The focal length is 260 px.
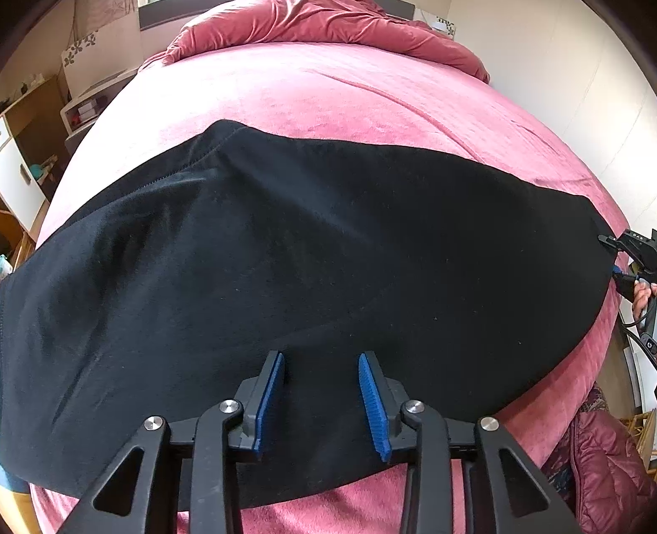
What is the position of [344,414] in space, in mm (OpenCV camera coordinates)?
(8, 65, 100)

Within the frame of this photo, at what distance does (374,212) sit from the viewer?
0.157 metres

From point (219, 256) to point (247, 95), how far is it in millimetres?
289

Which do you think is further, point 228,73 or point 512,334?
point 228,73

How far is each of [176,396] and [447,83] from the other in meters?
0.853

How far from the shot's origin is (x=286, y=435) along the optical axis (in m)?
0.092

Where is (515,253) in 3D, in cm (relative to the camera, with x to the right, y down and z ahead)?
(14.4, -1.3, 16.1)

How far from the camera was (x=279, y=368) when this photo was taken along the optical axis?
9.9 centimetres

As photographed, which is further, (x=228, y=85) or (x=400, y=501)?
(x=228, y=85)

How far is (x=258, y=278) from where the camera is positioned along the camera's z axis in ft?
0.421

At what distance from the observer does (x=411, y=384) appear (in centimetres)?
10.9

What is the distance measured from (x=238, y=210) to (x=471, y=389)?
16.8 centimetres

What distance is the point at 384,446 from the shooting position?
0.061m

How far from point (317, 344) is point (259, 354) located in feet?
0.090

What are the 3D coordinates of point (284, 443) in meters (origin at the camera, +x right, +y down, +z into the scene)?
(-0.019, 0.075, 0.091)

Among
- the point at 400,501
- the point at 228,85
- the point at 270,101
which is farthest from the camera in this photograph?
the point at 228,85

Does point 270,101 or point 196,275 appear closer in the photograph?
point 196,275

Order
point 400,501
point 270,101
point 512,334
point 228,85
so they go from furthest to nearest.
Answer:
1. point 228,85
2. point 270,101
3. point 512,334
4. point 400,501

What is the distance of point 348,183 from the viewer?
0.540ft

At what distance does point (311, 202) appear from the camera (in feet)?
0.508

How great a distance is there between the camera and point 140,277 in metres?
0.122

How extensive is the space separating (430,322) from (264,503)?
12.3cm

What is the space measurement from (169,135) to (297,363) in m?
0.289
